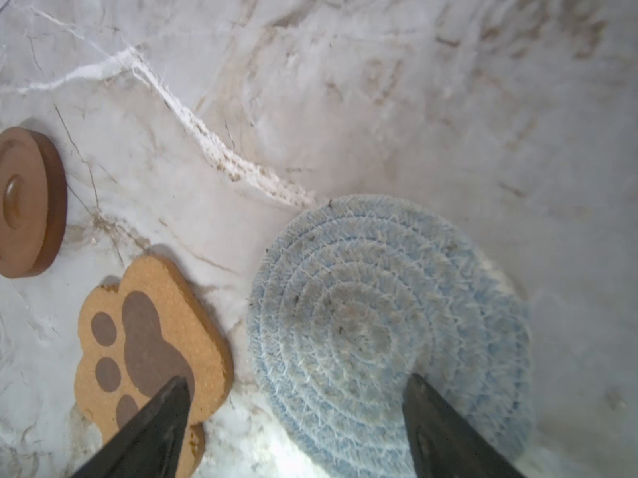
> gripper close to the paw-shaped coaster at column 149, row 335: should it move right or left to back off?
right
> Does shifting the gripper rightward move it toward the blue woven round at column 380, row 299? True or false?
true
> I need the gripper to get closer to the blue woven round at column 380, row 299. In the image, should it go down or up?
up
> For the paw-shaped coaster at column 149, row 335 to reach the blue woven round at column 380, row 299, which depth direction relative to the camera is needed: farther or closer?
closer
